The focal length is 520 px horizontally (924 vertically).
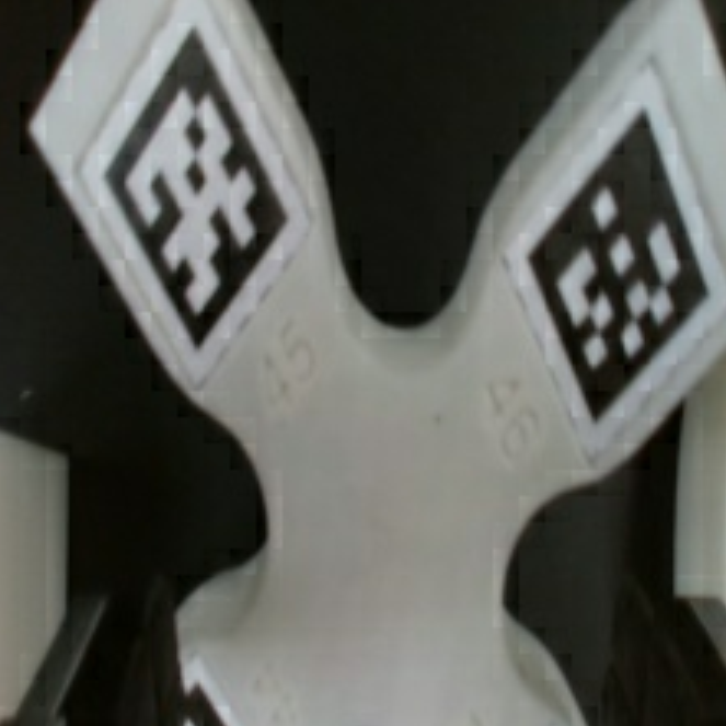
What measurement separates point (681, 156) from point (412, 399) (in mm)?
44

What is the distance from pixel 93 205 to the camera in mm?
79

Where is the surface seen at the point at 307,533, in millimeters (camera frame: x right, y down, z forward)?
(-10, 16, 89)

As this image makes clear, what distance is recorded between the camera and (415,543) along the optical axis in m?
0.088

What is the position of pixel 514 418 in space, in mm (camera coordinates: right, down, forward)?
(24, 5, 83)

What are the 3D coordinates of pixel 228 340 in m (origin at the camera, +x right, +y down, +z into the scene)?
(-0.021, -0.002, 0.082)

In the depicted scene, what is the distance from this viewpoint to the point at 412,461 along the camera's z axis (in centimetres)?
8.5

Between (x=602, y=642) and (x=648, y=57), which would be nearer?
(x=648, y=57)

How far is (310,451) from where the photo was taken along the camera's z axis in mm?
86

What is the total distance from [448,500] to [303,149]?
1.56 inches

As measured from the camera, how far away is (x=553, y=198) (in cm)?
7.7

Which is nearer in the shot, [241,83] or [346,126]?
[241,83]

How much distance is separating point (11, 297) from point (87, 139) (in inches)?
2.95

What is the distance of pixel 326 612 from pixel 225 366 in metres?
0.030

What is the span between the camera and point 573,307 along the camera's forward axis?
79mm

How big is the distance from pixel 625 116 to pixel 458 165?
68 millimetres

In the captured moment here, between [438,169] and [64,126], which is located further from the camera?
[438,169]

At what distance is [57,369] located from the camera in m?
0.131

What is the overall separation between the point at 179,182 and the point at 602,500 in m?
0.108

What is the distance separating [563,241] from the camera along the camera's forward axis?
78 millimetres

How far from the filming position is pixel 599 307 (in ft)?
0.260
